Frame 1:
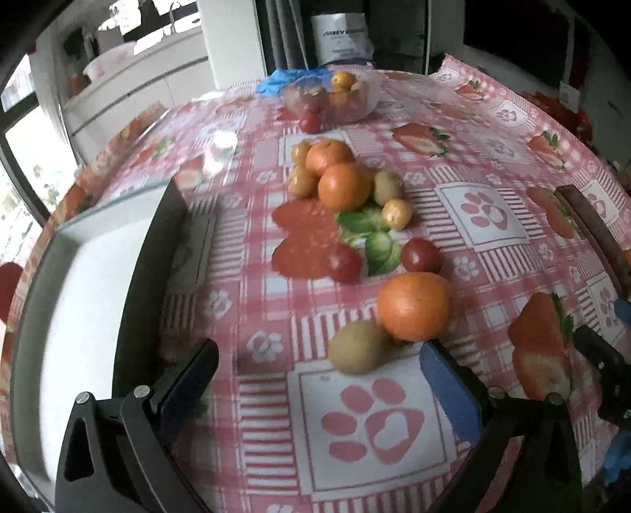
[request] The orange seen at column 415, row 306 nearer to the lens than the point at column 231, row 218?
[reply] Yep
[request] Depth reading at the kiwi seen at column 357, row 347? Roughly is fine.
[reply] Approx. 99 mm
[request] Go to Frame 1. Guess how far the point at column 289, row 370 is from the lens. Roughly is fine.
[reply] Approx. 114 mm
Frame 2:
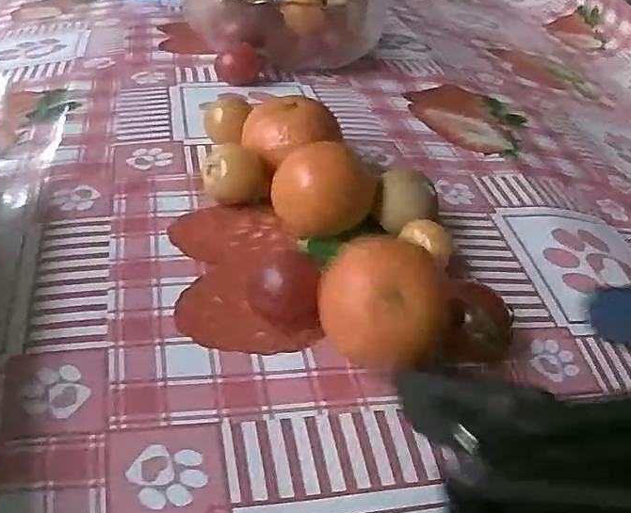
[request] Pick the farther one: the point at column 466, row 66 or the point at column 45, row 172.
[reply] The point at column 466, row 66
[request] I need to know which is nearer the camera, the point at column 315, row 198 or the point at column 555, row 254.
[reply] The point at column 315, row 198
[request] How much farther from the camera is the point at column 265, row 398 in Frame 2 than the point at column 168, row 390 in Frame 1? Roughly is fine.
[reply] 89 mm
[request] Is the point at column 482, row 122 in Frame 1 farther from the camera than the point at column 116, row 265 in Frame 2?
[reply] Yep
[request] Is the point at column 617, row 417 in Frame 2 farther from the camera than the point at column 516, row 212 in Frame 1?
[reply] Nope
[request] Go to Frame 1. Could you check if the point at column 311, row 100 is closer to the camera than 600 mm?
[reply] Yep
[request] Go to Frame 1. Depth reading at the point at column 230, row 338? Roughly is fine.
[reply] Approx. 125 mm
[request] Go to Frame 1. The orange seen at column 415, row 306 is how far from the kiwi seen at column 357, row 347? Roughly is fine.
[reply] Approx. 30 mm
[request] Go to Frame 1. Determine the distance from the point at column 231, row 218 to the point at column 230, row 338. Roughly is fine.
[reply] Approx. 95 mm
